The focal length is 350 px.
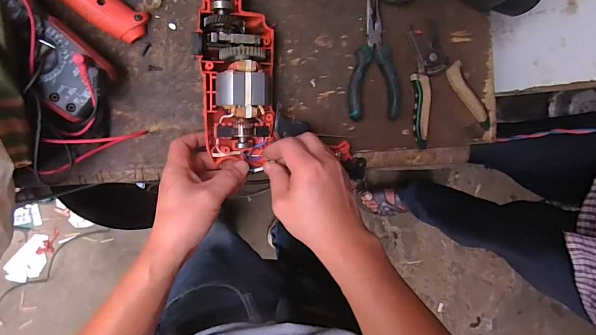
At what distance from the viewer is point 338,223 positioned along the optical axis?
1.090ft

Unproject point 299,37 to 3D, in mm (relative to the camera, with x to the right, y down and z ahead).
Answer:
(1, -162, 433)

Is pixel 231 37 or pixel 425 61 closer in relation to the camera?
pixel 231 37

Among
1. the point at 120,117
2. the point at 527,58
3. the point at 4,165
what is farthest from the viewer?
the point at 527,58

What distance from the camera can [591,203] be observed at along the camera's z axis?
59.1cm

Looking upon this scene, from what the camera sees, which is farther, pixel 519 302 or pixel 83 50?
pixel 519 302

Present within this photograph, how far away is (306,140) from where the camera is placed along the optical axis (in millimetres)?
373

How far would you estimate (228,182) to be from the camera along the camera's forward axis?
0.363m

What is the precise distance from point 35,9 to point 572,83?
0.623 m

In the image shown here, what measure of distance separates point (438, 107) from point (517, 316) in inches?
56.46

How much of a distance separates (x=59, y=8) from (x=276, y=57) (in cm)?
25.9

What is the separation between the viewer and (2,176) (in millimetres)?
281

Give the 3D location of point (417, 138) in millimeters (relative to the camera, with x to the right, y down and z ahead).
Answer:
(149, -39, 472)

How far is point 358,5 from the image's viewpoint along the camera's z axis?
443 mm

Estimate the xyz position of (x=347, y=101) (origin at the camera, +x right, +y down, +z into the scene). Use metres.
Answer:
(0.060, -0.086, 0.456)

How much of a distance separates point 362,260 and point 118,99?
318mm

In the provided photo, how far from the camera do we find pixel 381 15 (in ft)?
1.499

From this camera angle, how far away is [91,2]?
35.3 cm

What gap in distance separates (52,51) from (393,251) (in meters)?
1.296

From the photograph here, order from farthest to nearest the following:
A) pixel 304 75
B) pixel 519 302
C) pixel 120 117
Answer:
pixel 519 302, pixel 304 75, pixel 120 117

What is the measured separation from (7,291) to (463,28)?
4.829 ft

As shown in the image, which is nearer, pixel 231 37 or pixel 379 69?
pixel 231 37

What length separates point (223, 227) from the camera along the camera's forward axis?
2.401 feet
